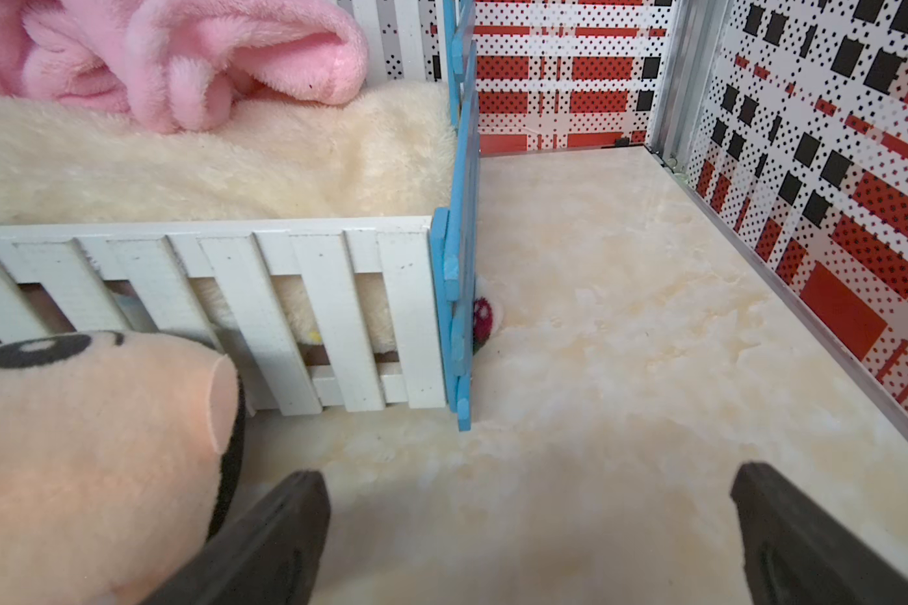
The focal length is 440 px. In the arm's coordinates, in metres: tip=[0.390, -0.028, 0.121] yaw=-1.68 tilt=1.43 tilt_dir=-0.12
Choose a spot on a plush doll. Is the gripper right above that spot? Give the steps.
Plush doll: at (44, 442)
Spot straight below the gripper: below the image
Gap right in the image ~ -0.131 m
Gap up in the image ~ 0.021 m
Image right, in the arm's axes = (cos(yaw), sin(yaw)) = (cos(-1.68), sin(-1.68)) = (-0.109, -0.994)
Image up, in the arm's axes = (-sin(yaw), cos(yaw)) = (0.994, -0.109)
Move = gap right * image right + gap up * image up = -0.131 * (-0.109, -0.994) + 0.021 * (0.994, -0.109) = (0.035, 0.128) m
New position = tip + move = (0.390, -0.028) + (0.035, 0.128) = (0.425, 0.100) m
Distance to move = sqrt(0.035**2 + 0.128**2) = 0.133 m
Lined up (within 0.02 m)? 0.133 >= 0.02, so no
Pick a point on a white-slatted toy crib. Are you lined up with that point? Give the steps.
White-slatted toy crib: at (166, 275)
Spot straight below the gripper: below the image
Gap right in the image ~ -0.134 m
Gap up in the image ~ 0.081 m
Image right, in the arm's axes = (cos(yaw), sin(yaw)) = (cos(-1.68), sin(-1.68)) = (-0.109, -0.994)
Image up, in the arm's axes = (-sin(yaw), cos(yaw)) = (0.994, -0.109)
Move = gap right * image right + gap up * image up = -0.134 * (-0.109, -0.994) + 0.081 * (0.994, -0.109) = (0.095, 0.124) m
New position = tip + move = (0.390, -0.028) + (0.095, 0.124) = (0.485, 0.096) m
Distance to move = sqrt(0.095**2 + 0.124**2) = 0.156 m
Lined up (within 0.02 m)? 0.156 >= 0.02, so no
